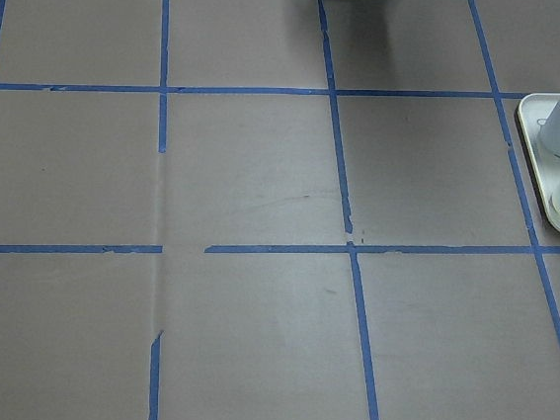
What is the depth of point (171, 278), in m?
0.83
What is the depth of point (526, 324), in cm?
83.0
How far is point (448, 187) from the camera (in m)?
0.91
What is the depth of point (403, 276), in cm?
84.8
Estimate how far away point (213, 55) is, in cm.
100.2
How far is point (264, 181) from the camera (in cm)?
90.4
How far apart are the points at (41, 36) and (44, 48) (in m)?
0.02
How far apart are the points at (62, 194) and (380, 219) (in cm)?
41.1
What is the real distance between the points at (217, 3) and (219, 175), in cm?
29.3
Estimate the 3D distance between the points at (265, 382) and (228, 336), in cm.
6.6
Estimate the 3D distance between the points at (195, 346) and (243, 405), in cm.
8.5
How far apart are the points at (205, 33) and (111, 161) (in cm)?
25.6
